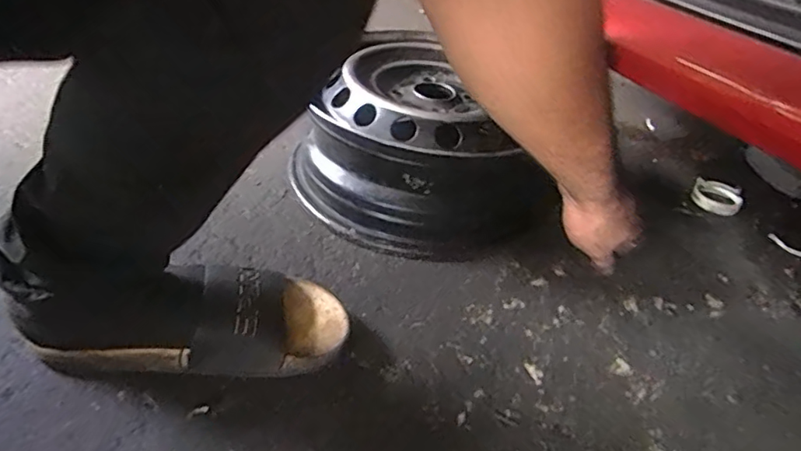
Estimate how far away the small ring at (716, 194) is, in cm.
83.3
